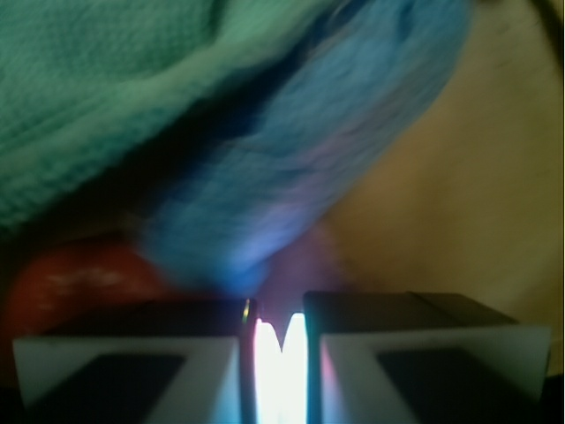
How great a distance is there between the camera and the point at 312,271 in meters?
0.09

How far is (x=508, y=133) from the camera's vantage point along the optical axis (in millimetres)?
87

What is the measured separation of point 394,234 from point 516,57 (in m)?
0.07

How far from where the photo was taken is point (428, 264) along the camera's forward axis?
91mm

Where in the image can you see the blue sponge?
(300,150)

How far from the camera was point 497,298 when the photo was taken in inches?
3.61

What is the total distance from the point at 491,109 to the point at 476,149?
0.045ft

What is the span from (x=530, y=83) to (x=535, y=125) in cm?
1.4

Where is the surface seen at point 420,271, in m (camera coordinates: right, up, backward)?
(0.048, -0.018, -0.091)

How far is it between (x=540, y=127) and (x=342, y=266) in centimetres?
8.1

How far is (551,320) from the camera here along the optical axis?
0.302 ft

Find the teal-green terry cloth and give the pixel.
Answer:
(115,89)

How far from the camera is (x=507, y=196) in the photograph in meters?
0.09

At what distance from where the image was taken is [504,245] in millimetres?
91

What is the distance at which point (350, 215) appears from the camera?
88mm

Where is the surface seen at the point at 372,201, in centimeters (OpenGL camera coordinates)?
(3.1, 0.4, -8.8)
